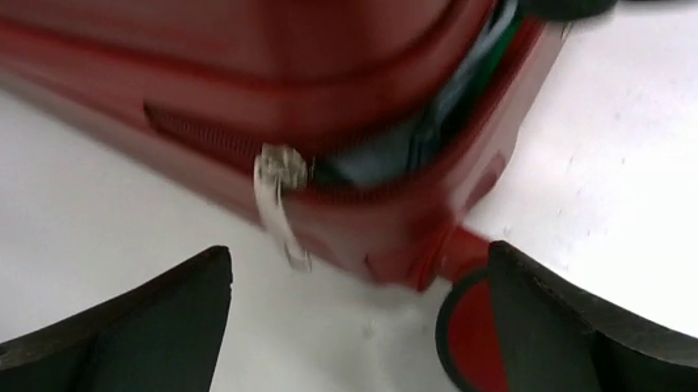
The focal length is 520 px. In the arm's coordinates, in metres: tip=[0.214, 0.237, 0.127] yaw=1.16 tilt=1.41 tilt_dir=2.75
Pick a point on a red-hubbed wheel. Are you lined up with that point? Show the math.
Red-hubbed wheel: at (469, 343)
Going straight down, the gripper lands at: (404, 344)
Gap right in the image ~ 0.029 m
Gap up in the image ~ -0.012 m
Image right, in the arm's axes = (cos(yaw), sin(yaw)) = (cos(1.16), sin(1.16)) = (0.399, 0.917)
Image up, in the arm's axes = (-sin(yaw), cos(yaw)) = (-0.917, 0.399)
Move = gap right * image right + gap up * image up = 0.029 * (0.399, 0.917) + (-0.012) * (-0.917, 0.399) = (0.023, 0.022) m
Target = tip + move = (0.214, 0.237) + (0.023, 0.022) = (0.237, 0.259) m
Distance to move = sqrt(0.023**2 + 0.022**2) = 0.032 m
Lined up (within 0.02 m)? 0.032 >= 0.02, so no
